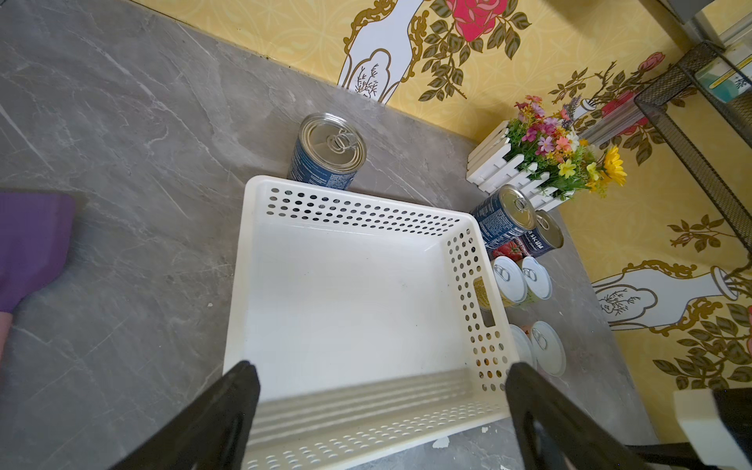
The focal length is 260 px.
### For the blue-labelled can at (330, 145), what's the left/right correction for the gripper? In mm, please.
57 millimetres left.

### What's the depth to the blue-labelled can at (330, 145)? In mm, please.
315 millimetres.

### up or down in the picture so the gripper points at the blue-labelled can at (330, 145)
Up.

